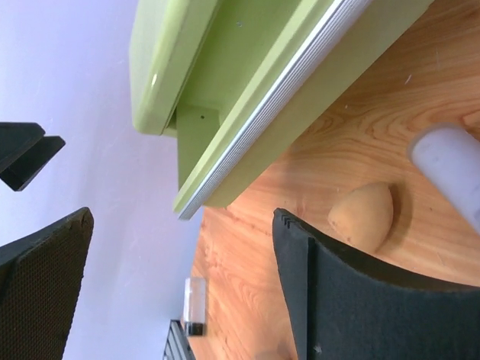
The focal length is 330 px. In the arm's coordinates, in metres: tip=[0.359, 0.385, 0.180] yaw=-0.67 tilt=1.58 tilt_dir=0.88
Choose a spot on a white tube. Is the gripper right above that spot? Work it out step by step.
White tube: at (478, 182)
Going straight down, the gripper lands at: (444, 272)
Gap right in the image ≈ 0.054 m
Gap up in the image ≈ 0.017 m
Image right, in the arm's axes = (cos(yaw), sin(yaw)) = (cos(-0.67), sin(-0.67)) = (0.784, -0.621)
Image up, in the arm's axes = (-sin(yaw), cos(yaw)) = (0.621, 0.784)
Move = gap right × image right + gap up × image up = 0.054 × (0.784, -0.621) + 0.017 × (0.621, 0.784) = (0.053, -0.020) m
New position = tip + move = (0.359, 0.385) + (0.053, -0.020) = (0.412, 0.365) m
Length of the move = √(0.053² + (-0.020)²) = 0.057 m
Lined up (within 0.02 m)? 0.057 ≥ 0.02, so no
